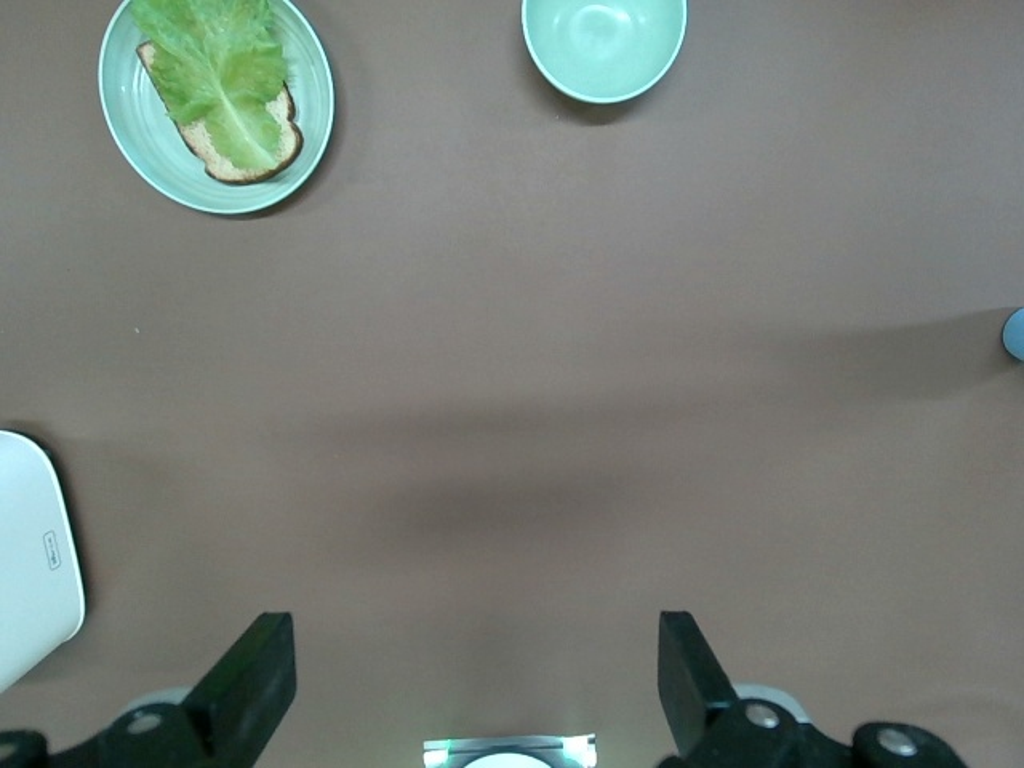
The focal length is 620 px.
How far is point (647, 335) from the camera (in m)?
0.609
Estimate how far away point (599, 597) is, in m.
0.668
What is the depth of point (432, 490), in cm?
63.7
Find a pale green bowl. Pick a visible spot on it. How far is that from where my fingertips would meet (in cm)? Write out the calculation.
Where the fingertips would meet: pixel (478, 625), depth ~ 16.4 cm
Pale green bowl: pixel (604, 45), depth ~ 54.1 cm
Ahead = object depth - fingertip depth = 54.1 - 16.4 = 37.7 cm
Right of the fingertips ~ 8.7 cm
Down from the fingertips ~ -36.5 cm
Total distance = sqrt(ahead**2 + right**2 + down**2) = sqrt(37.7**2 + 8.7**2 + (-36.5)**2) = 53.2 cm
